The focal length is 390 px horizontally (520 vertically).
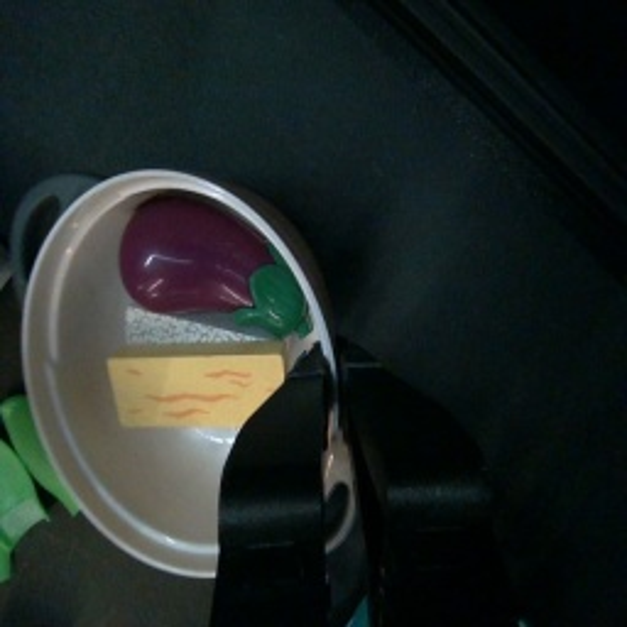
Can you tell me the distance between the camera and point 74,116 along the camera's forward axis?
177 millimetres

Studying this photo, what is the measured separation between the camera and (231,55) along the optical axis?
17.5 centimetres

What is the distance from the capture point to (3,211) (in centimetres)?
18.4

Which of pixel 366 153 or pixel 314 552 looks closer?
pixel 314 552

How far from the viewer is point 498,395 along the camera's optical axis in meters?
0.206

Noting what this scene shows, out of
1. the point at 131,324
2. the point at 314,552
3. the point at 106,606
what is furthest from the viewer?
the point at 106,606

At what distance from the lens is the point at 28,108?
0.176m

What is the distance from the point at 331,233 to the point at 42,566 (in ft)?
0.731

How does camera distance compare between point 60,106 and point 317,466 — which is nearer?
point 317,466

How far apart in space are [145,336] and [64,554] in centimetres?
13.1

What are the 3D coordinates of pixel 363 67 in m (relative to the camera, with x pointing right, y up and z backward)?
(0.022, 0.085, -0.178)

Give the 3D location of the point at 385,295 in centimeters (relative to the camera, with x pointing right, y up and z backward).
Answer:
(3.6, 0.6, -19.7)

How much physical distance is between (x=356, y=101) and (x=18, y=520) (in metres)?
0.246

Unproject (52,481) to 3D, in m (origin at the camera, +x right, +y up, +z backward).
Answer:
(-0.141, -0.068, -0.204)

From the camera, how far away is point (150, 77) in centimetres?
17.5

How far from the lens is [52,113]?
177 mm

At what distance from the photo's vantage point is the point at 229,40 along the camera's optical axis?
17.4cm

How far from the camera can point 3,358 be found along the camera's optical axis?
0.197 m

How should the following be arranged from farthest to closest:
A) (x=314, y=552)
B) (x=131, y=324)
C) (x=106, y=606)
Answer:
(x=106, y=606)
(x=131, y=324)
(x=314, y=552)

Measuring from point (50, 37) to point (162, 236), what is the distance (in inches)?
3.71

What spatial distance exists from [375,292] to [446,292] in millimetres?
37

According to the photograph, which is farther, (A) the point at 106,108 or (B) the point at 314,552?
(A) the point at 106,108

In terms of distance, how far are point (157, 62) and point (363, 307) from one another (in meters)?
0.130
